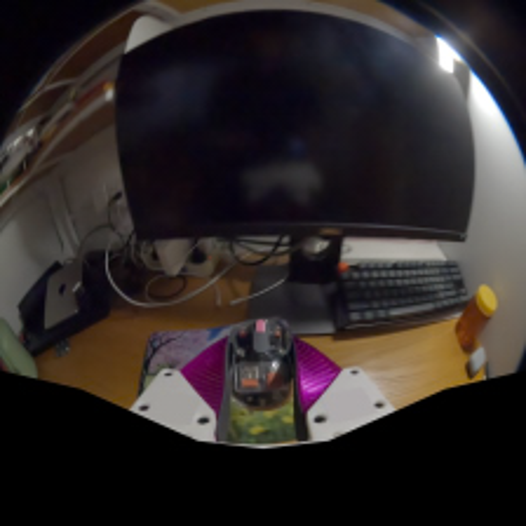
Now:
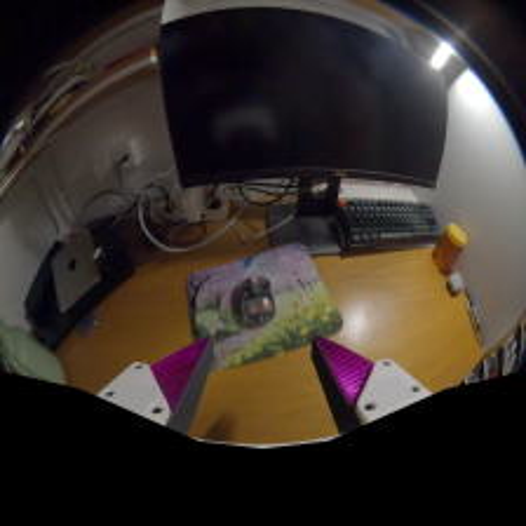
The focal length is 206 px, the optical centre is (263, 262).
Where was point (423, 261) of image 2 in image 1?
[444, 339]
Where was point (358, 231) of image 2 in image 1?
[359, 307]
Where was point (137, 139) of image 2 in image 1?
hidden
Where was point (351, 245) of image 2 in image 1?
[346, 326]
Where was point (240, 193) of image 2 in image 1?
[230, 248]
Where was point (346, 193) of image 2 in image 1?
[352, 253]
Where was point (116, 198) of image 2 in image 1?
[113, 234]
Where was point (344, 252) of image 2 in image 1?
[338, 333]
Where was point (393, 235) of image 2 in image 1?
[407, 311]
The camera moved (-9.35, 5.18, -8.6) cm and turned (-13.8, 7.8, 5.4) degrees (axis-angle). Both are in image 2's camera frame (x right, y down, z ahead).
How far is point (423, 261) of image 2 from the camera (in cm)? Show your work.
Same point in image 1: (444, 339)
Lens distortion: too large to triangulate
Depth by eye: about 42.2 cm
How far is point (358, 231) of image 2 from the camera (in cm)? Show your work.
Same point in image 1: (359, 307)
Lens distortion: too large to triangulate
Depth by eye: about 41.7 cm
